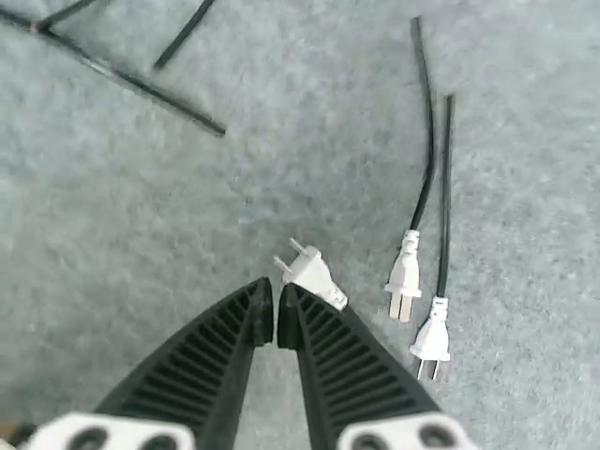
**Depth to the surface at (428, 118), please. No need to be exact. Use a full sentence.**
From the viewpoint of this photo, the surface at (428, 118) is 0.25m away.

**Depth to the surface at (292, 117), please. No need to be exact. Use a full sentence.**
From the viewpoint of this photo, the surface at (292, 117) is 0.22m away.

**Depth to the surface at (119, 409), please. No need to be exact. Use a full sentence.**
From the viewpoint of this photo, the surface at (119, 409) is 0.08m away.

